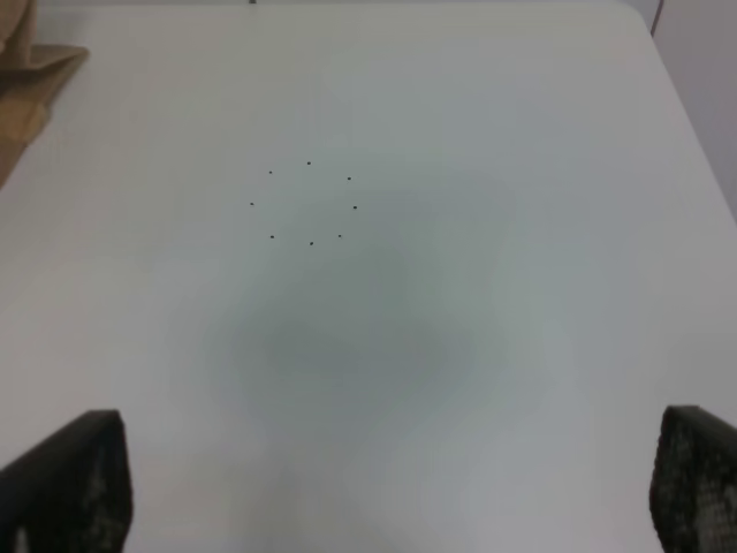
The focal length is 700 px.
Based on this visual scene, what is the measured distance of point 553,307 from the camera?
0.466m

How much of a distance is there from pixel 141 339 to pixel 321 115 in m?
0.251

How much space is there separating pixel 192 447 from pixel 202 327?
0.082 meters

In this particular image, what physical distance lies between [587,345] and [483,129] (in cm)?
21.9

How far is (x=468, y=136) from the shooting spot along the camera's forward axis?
57.7cm

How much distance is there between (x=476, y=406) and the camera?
0.417 meters

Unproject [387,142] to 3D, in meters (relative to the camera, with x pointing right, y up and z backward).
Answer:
(0.013, 0.110, -0.570)

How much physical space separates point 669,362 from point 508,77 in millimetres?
306

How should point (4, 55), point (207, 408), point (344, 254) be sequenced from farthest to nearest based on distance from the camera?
point (4, 55) → point (344, 254) → point (207, 408)

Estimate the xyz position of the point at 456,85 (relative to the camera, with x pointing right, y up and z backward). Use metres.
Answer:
(0.075, 0.169, -0.621)

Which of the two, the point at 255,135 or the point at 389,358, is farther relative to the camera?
the point at 255,135

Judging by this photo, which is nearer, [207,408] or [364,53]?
[207,408]

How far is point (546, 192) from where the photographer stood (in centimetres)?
53.7

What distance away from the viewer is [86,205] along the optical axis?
51.2cm

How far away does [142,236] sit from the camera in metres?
0.495

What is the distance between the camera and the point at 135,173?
53.6 cm

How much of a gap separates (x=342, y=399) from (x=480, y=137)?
268mm

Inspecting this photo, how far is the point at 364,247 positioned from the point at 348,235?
1.6 centimetres

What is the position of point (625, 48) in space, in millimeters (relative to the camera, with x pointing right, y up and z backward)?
(240, 215, -667)

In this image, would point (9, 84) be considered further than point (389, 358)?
Yes

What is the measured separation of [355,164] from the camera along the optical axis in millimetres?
551

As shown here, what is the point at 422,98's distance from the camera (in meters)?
0.609

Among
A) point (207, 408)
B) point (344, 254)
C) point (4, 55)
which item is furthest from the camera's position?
point (4, 55)
